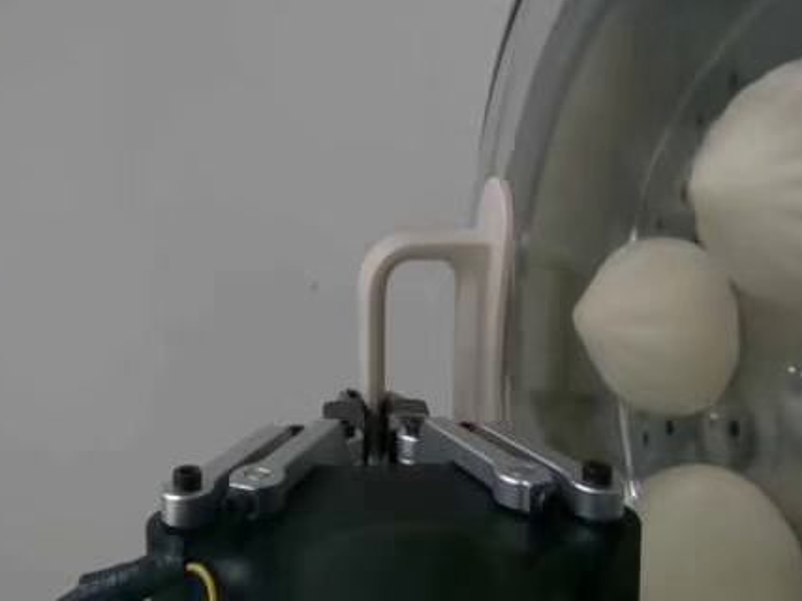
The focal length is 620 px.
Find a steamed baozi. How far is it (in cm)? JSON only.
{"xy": [656, 323], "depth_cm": 24.7}
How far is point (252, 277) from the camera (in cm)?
50.7
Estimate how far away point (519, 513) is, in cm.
12.9
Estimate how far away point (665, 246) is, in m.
0.256
